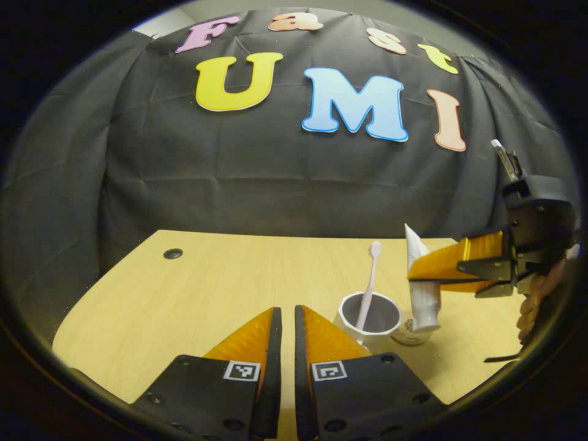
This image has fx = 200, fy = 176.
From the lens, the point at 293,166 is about 684 millimeters away.
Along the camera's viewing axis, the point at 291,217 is 725 millimeters out.
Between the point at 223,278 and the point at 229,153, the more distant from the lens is the point at 229,153.
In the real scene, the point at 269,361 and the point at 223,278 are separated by 388 millimeters, point to point.
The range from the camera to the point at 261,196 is 702 millimeters.
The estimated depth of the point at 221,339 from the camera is 251 millimeters.
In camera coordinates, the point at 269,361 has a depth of 71 millimeters.
